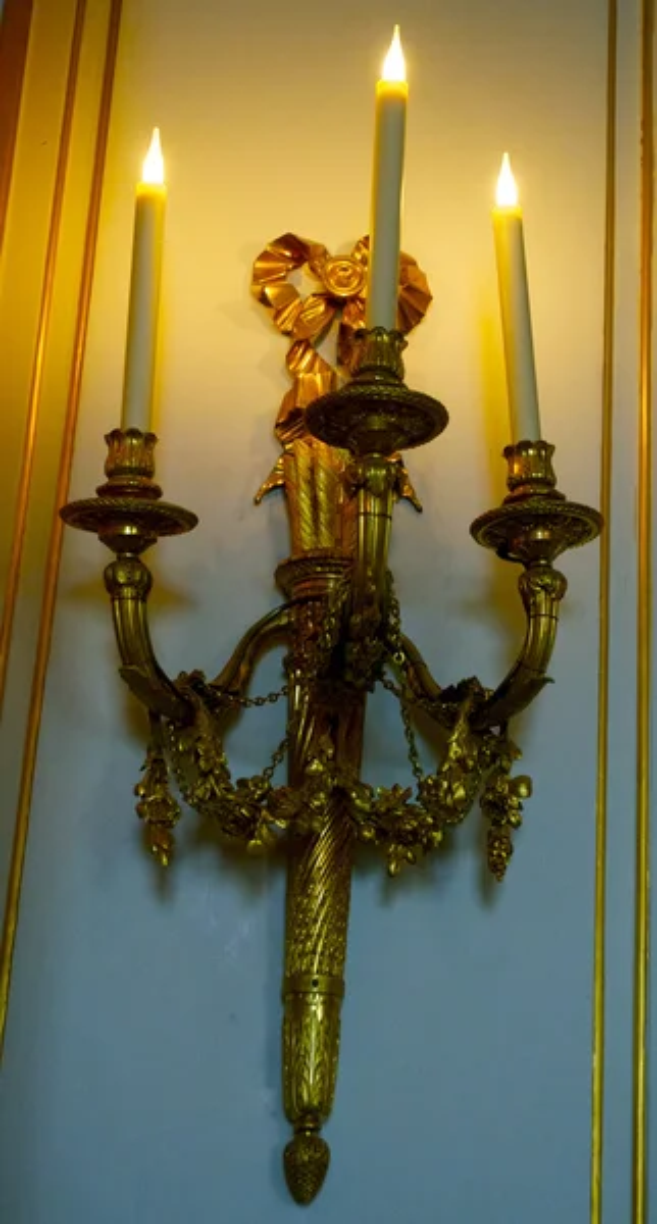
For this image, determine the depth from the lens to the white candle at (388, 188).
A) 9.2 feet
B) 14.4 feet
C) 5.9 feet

C)

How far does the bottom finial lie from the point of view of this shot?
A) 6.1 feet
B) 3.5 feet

A)

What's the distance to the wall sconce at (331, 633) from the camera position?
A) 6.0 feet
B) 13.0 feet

A)

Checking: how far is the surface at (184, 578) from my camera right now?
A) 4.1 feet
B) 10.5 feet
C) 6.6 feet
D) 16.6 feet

C)

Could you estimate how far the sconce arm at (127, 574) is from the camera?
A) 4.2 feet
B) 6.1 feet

B)

